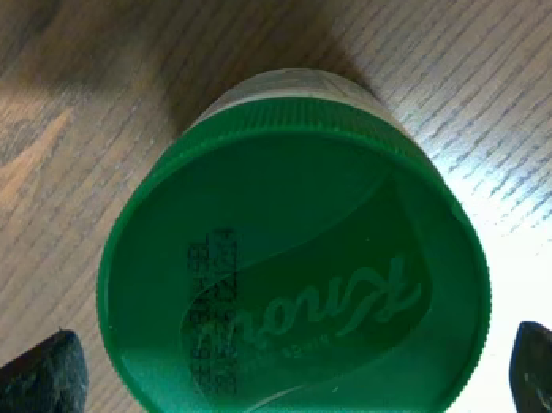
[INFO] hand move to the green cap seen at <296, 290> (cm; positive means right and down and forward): 0.1, -2.0, -0.1
